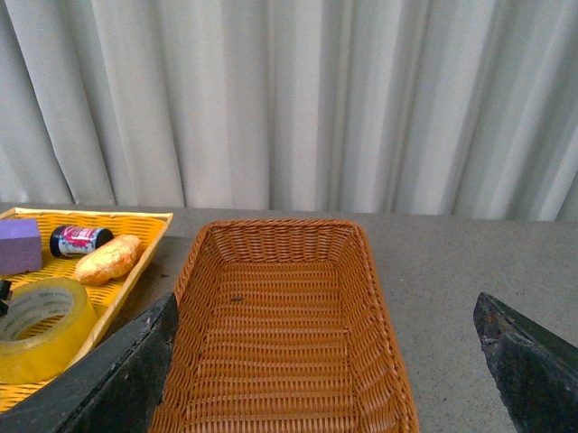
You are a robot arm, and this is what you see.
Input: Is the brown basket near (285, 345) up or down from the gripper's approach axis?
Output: Down
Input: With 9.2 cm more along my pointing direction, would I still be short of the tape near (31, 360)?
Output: Yes
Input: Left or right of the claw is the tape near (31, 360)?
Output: left
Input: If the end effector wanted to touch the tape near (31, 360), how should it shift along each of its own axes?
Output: Left 27.5 cm; down 23.8 cm; forward 16.9 cm
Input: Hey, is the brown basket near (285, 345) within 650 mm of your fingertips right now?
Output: Yes
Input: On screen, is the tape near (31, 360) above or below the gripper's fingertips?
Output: Below
